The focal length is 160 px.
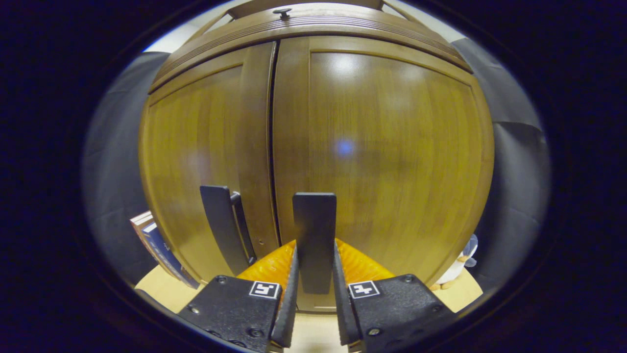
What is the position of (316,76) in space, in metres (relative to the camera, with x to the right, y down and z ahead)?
(0.002, -0.111, 0.118)

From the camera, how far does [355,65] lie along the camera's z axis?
112 millimetres

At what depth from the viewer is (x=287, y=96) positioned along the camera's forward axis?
125 mm

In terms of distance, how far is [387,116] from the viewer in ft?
0.41

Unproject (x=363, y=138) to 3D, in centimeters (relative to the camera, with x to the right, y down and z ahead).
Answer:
(4.5, -4.2, 13.3)

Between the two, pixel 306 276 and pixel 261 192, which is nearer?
pixel 306 276

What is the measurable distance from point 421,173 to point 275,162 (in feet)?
0.49

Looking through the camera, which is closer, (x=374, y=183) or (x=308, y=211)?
(x=308, y=211)

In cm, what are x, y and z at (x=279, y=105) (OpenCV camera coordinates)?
(-3.2, -7.8, 12.8)

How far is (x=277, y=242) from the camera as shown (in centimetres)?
16.9

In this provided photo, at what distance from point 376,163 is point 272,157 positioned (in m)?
0.10

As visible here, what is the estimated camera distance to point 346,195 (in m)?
0.15

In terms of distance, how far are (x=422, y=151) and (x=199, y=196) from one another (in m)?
0.27

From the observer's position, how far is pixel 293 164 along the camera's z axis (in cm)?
14.4

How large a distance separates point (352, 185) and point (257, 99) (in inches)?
5.18

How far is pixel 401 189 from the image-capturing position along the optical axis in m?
0.14

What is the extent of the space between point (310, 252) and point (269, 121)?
0.14 m

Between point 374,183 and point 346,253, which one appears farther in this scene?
point 374,183

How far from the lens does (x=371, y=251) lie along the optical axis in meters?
0.17

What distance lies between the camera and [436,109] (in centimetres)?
11.6

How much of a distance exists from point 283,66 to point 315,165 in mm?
120
